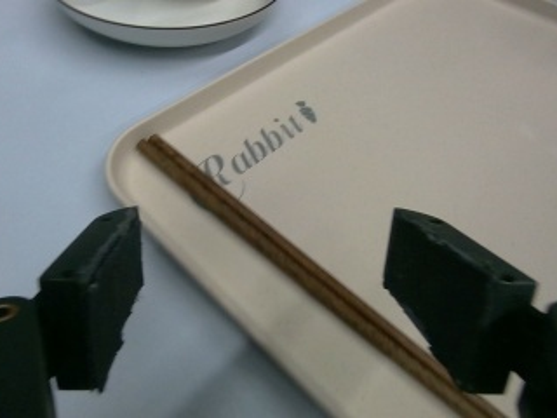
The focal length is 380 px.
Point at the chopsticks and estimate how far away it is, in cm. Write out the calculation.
Position in the image: (281, 253)
Edge pixels: (309, 295), (328, 272)
Size in pixels = √((328 - 309)² + (295 - 272)²) = 30 px
Actual size ≈ 1.4 cm
Distance from the camera = focal length · actual size / size in pixels = 380 · 1.4 / 30 = 17.7 cm
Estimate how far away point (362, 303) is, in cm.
16.0
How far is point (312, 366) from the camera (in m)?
0.15
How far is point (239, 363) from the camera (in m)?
0.15
